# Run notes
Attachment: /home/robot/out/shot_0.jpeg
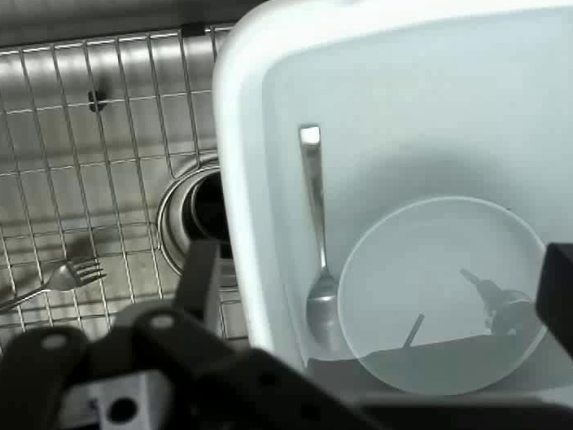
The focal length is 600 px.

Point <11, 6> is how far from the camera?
0.417m

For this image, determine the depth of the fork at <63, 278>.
0.559m

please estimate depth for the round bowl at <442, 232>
0.504m

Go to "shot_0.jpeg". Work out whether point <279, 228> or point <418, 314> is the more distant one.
Point <418, 314>

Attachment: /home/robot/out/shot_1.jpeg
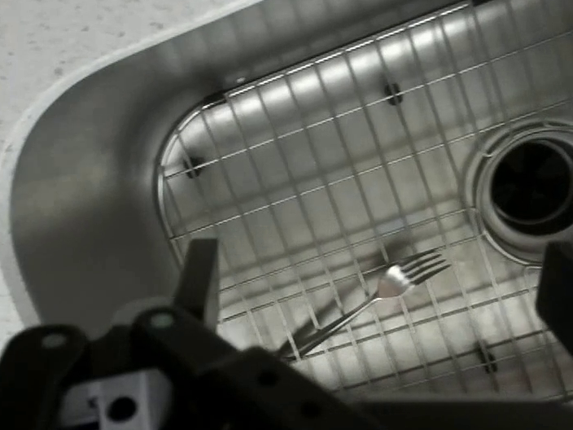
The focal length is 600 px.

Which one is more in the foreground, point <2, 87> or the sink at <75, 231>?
Point <2, 87>

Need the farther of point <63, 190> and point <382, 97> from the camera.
Point <382, 97>

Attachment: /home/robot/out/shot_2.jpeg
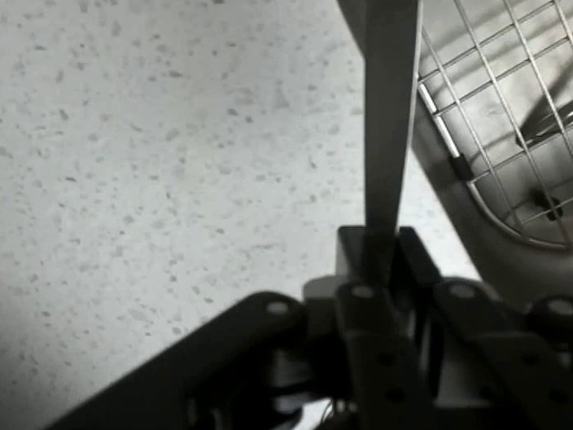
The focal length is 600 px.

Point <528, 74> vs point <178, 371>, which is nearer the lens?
Point <178, 371>

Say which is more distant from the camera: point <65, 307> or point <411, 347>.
Point <65, 307>

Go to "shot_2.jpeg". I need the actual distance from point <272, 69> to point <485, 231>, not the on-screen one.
0.316m

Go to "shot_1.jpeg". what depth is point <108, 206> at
0.481m

